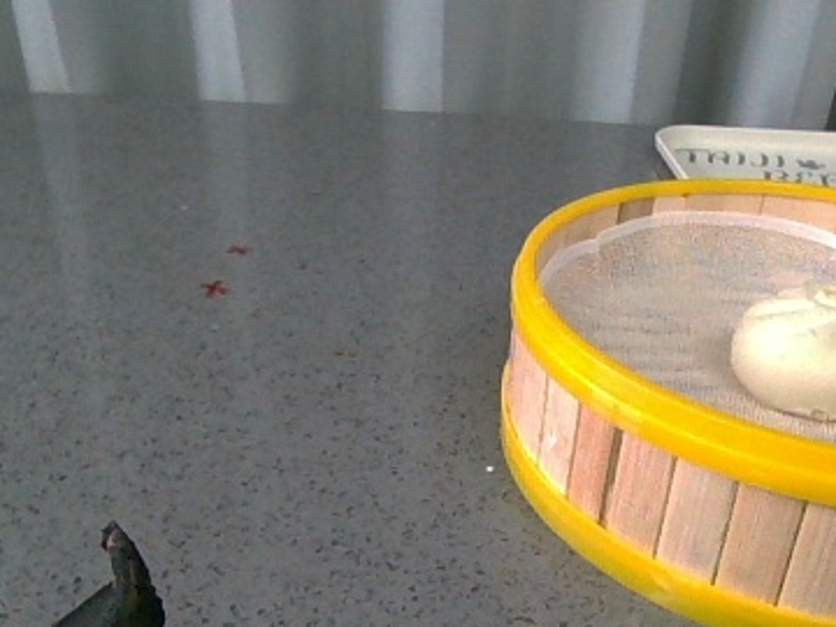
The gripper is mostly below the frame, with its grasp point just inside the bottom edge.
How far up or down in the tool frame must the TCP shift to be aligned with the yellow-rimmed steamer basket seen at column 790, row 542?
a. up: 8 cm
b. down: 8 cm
b
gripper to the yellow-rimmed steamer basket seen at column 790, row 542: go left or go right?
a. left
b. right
b
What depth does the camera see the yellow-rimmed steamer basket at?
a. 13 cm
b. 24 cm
b
